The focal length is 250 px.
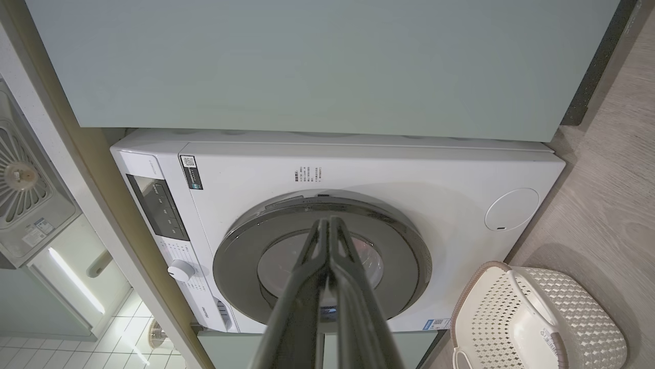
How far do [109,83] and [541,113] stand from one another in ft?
2.20

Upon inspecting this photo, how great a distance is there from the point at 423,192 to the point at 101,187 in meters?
0.59

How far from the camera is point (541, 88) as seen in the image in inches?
14.60

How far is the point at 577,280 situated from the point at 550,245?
3.14 inches

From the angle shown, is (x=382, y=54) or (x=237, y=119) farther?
(x=237, y=119)

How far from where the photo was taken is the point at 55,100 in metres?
0.37

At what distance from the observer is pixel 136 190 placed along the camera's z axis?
1.524 ft

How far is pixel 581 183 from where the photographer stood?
17.52 inches

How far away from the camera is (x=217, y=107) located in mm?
371

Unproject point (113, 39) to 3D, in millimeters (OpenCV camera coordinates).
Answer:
(-290, -200, 322)

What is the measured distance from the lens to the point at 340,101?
370 mm

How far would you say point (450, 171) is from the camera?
1.438 ft

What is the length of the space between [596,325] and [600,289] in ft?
0.28

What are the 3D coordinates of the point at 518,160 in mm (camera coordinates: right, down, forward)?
(344, -46, 439)

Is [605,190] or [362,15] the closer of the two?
[362,15]

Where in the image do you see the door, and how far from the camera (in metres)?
[281,267], 0.569 metres

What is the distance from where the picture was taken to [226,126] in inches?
15.17
